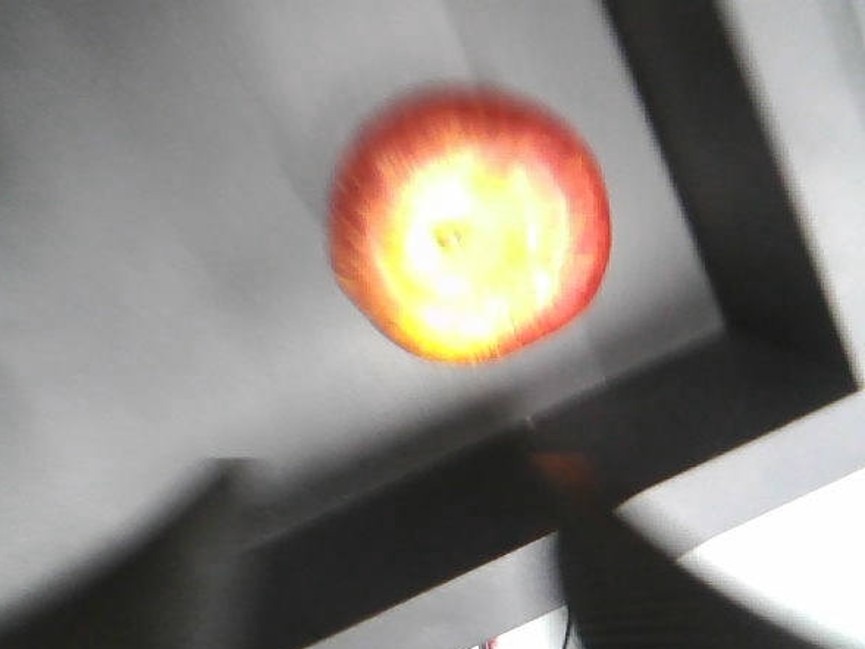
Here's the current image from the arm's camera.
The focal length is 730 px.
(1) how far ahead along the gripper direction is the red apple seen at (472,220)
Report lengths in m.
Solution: 0.061 meters
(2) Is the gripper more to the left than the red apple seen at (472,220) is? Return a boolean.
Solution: true
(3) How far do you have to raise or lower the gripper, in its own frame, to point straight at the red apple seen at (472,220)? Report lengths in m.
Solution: up: 0.036 meters
